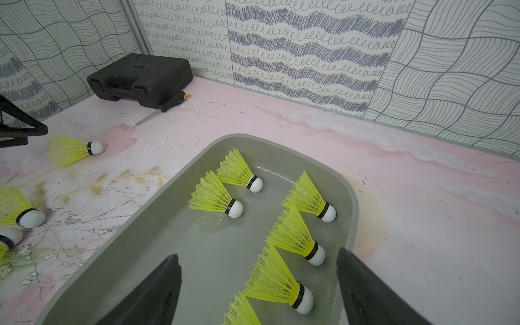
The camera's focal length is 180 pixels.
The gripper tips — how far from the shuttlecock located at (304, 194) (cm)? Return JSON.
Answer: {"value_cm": 19.0}
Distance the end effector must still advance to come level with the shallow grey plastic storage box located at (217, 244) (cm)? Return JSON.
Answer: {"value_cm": 12.9}
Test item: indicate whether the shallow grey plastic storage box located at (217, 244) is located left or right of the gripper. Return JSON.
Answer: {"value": "left"}
